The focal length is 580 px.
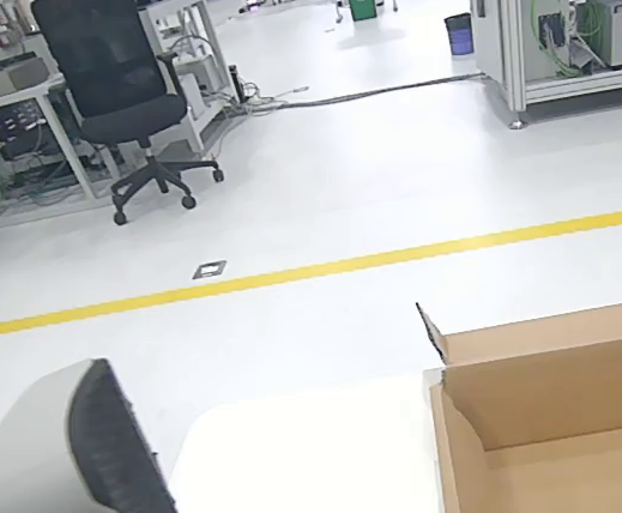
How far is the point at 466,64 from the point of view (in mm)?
4107

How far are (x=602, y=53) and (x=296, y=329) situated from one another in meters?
2.21

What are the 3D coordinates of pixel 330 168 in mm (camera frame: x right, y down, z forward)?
(105, -437, 3094)

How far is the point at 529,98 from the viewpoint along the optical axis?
2.96m

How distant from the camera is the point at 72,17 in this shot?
3.19 meters

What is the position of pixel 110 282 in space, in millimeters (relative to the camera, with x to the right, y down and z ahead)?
(-833, 117, 2592)

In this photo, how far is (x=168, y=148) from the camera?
3648 mm

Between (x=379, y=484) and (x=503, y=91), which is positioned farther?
(x=503, y=91)

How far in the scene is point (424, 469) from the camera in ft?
1.27

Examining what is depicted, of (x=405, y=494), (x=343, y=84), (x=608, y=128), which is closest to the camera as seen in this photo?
(x=405, y=494)

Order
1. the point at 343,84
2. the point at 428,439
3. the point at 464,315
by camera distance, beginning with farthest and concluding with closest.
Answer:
the point at 343,84, the point at 464,315, the point at 428,439

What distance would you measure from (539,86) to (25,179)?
10.761ft

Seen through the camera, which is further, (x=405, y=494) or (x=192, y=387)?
(x=192, y=387)

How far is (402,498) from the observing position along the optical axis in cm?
36.7

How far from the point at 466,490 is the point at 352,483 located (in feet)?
0.42

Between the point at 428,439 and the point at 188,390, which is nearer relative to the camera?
the point at 428,439

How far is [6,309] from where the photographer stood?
264.0cm

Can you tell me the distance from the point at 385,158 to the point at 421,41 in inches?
83.36

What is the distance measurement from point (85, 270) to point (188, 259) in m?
0.52

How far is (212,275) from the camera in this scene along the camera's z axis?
2.41 meters

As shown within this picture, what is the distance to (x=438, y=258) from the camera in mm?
2056

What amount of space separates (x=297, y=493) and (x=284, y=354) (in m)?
1.41

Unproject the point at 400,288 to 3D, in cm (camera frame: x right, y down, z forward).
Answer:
(30.2, 10.3, 195.1)
